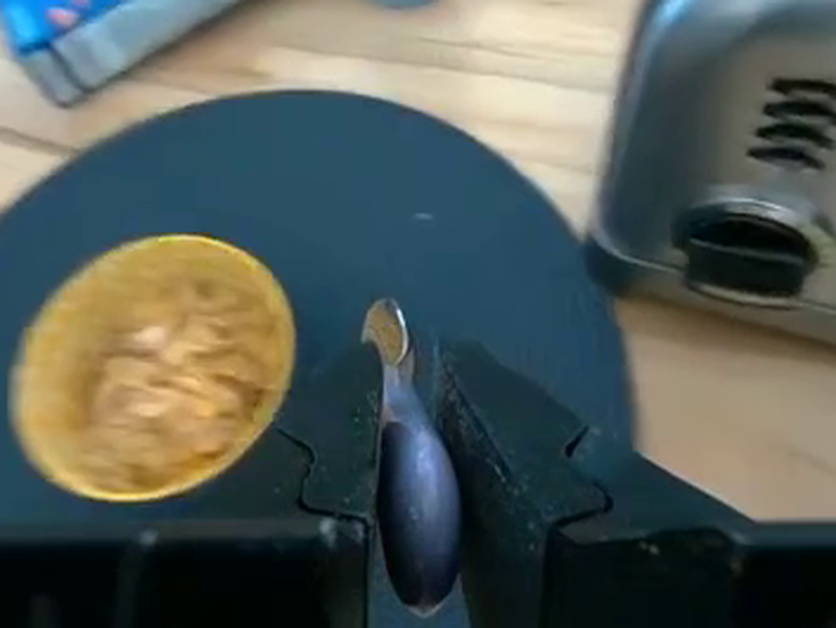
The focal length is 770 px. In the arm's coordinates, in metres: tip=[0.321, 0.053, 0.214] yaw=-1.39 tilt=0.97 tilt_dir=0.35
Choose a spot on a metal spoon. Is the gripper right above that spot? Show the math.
Metal spoon: pixel (410, 460)
Where the gripper would land: (513, 598)
Error right in the picture ≈ 0.002 m
Error up in the picture ≈ -0.019 m (as if seen from straight overhead; perspective puts the point's pixel above the landing spot)
Picture right, in the arm's axes = (cos(yaw), sin(yaw)) = (cos(-1.39), sin(-1.39)) = (0.180, -0.984)
Picture up, in the arm's axes = (-sin(yaw), cos(yaw)) = (0.984, 0.180)
Move = error right × picture right + error up × picture up = 0.002 × (0.180, -0.984) + (-0.019) × (0.984, 0.180) = (-0.018, -0.005) m
Goal = tip + move = (0.321, 0.053) + (-0.018, -0.005) = (0.303, 0.048) m
Distance to move = √((-0.018)² + (-0.005)²) = 0.019 m
Lined up (within 0.02 m)? 0.019 < 0.02, so yes
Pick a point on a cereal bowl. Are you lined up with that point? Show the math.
Cereal bowl: pixel (155, 366)
Where the gripper would land: (513, 598)
Error right in the picture ≈ -0.135 m
Error up in the picture ≈ 0.087 m
Picture right, in the arm's axes = (cos(yaw), sin(yaw)) = (cos(-1.39), sin(-1.39)) = (0.180, -0.984)
Picture up, in the arm's axes = (-sin(yaw), cos(yaw)) = (0.984, 0.180)
Move = error right × picture right + error up × picture up = -0.135 × (0.180, -0.984) + 0.087 × (0.984, 0.180) = (0.061, 0.149) m
Goal = tip + move = (0.321, 0.053) + (0.061, 0.149) = (0.382, 0.202) m
Distance to move = √(0.061² + 0.149²) = 0.161 m
Lined up (within 0.02 m)? 0.161 ≥ 0.02, so no
